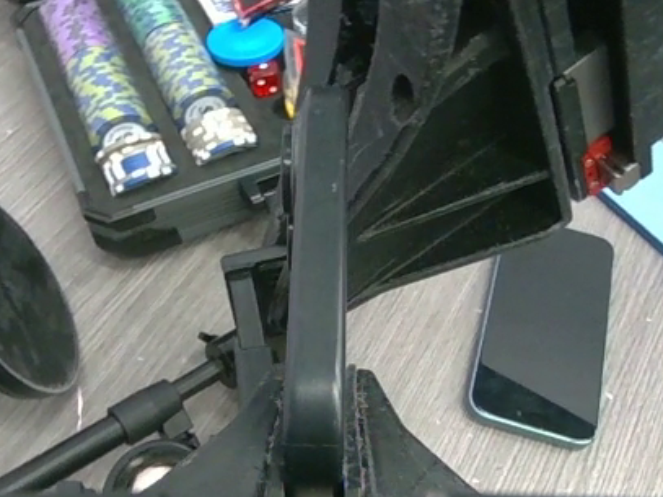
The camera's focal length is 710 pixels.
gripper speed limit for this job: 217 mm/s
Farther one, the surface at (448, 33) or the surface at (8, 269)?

the surface at (8, 269)

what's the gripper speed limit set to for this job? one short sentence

the gripper speed limit is 217 mm/s.

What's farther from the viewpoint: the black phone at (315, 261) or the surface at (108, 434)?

the surface at (108, 434)

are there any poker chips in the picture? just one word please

yes

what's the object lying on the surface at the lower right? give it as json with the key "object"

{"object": "smartphone"}

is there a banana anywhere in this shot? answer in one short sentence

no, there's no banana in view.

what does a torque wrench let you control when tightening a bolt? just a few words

how much torque is applied

